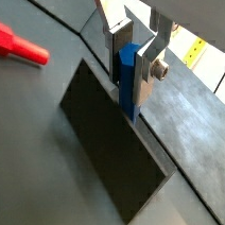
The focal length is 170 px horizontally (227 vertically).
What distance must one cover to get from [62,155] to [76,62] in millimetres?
220

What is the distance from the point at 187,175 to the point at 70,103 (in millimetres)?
264

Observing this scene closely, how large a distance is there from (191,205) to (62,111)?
0.760 ft

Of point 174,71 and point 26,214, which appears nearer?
point 26,214

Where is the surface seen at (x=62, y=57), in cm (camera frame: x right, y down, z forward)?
(-8.6, -7.0, 29.0)

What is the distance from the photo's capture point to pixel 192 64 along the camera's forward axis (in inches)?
20.18

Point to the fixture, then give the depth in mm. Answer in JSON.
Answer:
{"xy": [109, 146], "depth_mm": 150}

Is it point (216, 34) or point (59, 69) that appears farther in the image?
point (59, 69)

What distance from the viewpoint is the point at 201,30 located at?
0.064m

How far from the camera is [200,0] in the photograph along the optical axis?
0.197 ft

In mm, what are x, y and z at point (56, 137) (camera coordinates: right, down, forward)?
(-50, 17, 150)

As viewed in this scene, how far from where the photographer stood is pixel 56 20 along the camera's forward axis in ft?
1.442

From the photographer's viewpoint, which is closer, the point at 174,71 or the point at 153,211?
the point at 153,211

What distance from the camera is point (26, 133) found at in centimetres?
13.0

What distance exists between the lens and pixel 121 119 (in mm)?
146

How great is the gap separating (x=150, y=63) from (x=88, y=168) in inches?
3.52

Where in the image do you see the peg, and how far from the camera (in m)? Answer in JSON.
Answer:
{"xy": [127, 78], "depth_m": 0.137}

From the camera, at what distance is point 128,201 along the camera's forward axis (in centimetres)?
13.7

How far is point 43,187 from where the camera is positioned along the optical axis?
10.9 cm
